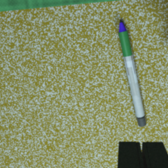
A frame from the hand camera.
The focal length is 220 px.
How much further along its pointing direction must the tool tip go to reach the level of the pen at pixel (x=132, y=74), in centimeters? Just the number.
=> 10.9
